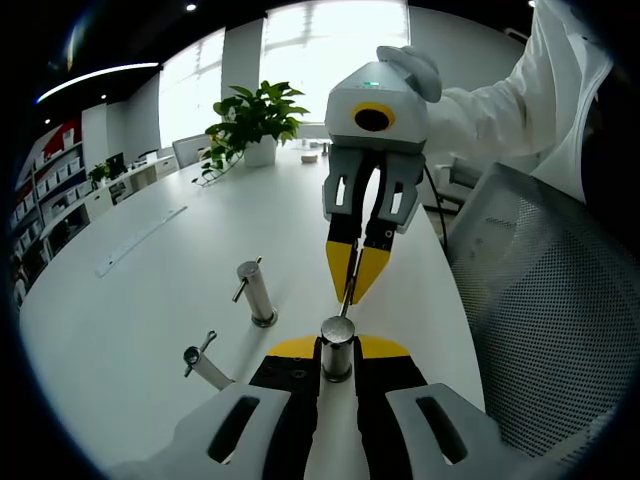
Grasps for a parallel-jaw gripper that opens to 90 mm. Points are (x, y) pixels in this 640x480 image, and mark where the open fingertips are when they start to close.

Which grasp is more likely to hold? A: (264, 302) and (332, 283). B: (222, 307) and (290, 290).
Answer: B

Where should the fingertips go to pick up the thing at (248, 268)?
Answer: [[231, 299], [274, 306]]

